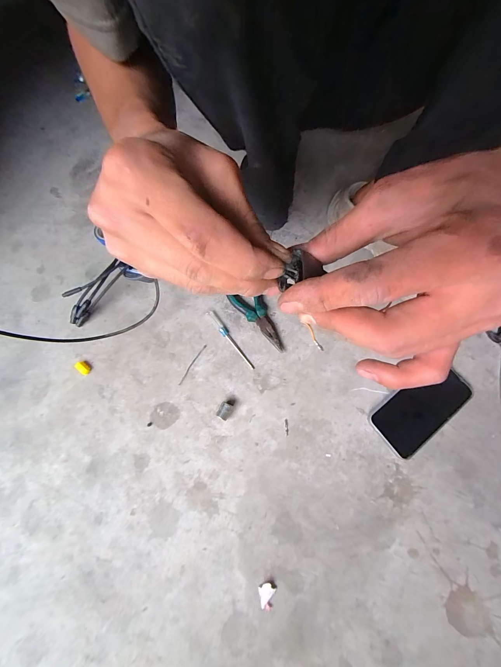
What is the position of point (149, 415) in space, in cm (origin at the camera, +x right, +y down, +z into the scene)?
(-15.8, 12.8, 42.2)

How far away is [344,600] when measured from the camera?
0.354m

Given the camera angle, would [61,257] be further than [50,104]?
No

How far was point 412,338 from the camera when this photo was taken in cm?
12.0

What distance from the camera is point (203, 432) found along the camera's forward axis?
1.352 ft

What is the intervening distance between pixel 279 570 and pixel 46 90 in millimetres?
1069

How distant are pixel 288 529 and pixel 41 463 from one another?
1.226ft

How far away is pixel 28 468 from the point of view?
397 millimetres

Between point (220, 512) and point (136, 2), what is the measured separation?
0.498 meters

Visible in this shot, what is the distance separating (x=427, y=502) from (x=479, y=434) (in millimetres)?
133

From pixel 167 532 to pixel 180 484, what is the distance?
0.199 ft

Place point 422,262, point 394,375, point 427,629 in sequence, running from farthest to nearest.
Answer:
point 427,629 → point 394,375 → point 422,262

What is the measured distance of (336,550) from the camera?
36.8cm

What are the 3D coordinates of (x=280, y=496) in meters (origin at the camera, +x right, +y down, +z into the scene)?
(0.043, 0.237, 0.390)

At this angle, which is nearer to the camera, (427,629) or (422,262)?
(422,262)

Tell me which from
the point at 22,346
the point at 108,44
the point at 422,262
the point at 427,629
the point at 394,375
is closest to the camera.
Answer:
the point at 422,262

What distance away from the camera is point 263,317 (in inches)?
17.73

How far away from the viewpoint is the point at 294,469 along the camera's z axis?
0.397 m

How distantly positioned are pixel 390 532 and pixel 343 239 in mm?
429

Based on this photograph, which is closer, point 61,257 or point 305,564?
point 305,564

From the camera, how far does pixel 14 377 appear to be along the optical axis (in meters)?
0.437

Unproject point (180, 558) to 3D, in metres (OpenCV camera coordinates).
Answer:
(-0.096, 0.307, 0.367)

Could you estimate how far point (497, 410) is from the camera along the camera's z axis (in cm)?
41.5
